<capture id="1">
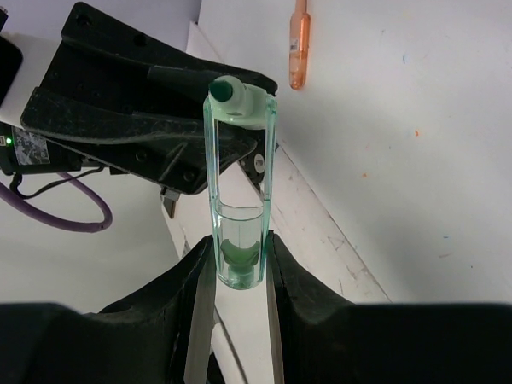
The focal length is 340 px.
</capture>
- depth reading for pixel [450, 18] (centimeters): 25.3
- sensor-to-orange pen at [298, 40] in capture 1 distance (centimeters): 39.0
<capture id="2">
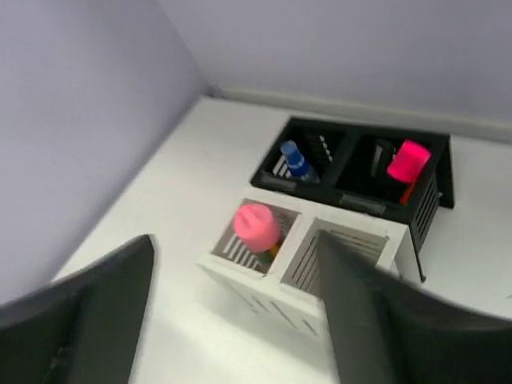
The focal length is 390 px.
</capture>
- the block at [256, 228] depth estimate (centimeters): 38.0
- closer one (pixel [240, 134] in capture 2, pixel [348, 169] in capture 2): pixel [348, 169] in capture 2
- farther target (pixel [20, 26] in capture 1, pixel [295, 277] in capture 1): pixel [20, 26] in capture 1
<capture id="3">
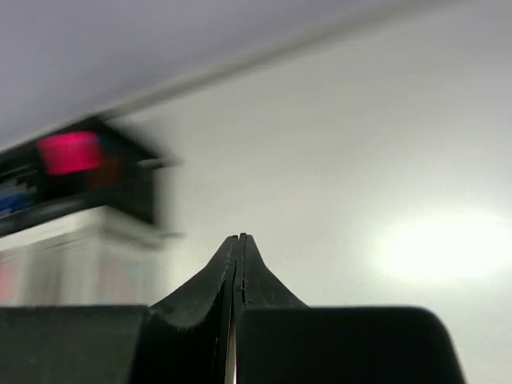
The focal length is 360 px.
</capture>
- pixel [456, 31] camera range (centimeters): 37.2
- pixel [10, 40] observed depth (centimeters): 44.5
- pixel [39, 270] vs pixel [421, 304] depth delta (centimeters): 4.8
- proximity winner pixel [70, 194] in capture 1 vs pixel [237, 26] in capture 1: pixel [237, 26] in capture 1
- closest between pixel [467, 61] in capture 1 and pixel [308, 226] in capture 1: pixel [467, 61] in capture 1
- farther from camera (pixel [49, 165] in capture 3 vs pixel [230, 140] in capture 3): pixel [230, 140] in capture 3
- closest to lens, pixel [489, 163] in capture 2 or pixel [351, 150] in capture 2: pixel [351, 150] in capture 2
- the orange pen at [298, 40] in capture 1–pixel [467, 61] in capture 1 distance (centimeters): 19.5
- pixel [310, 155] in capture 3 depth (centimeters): 38.8
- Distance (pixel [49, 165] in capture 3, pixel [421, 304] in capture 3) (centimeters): 36.5
